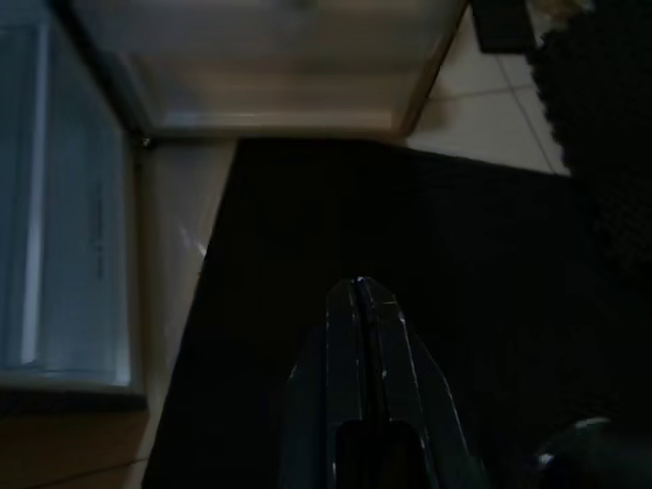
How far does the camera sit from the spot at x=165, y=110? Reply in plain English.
The range from the camera to the spot at x=165, y=110 is 0.709 m.
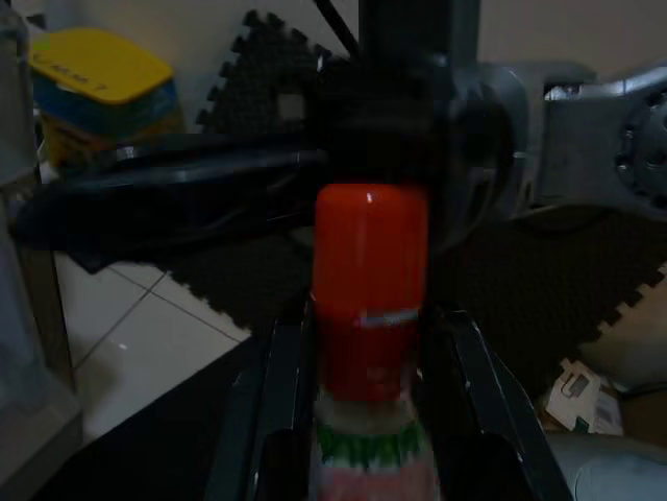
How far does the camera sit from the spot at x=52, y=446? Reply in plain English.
The range from the camera to the spot at x=52, y=446 is 0.429 m.
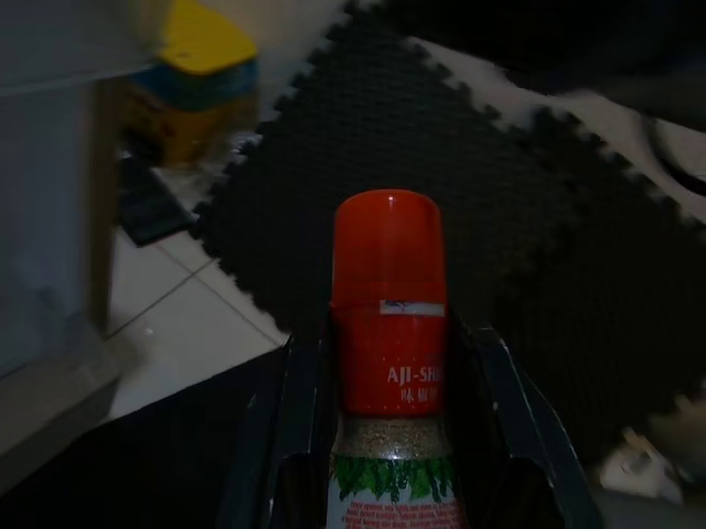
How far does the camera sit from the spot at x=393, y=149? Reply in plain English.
The range from the camera to the spot at x=393, y=149 is 0.818 m.
